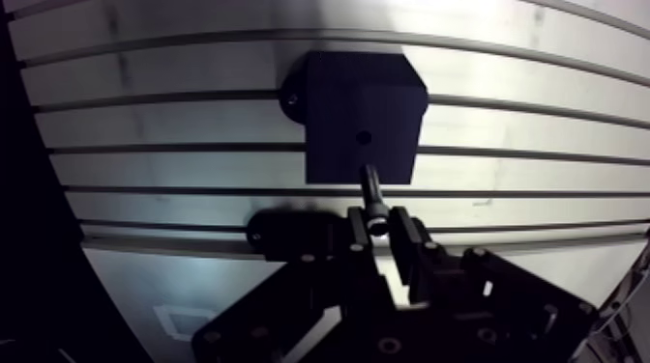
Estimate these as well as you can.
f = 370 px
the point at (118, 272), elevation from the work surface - 0.6 inches
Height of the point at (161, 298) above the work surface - 0.6 inches
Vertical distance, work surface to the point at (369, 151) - 2.8 inches
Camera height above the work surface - 10.8 inches
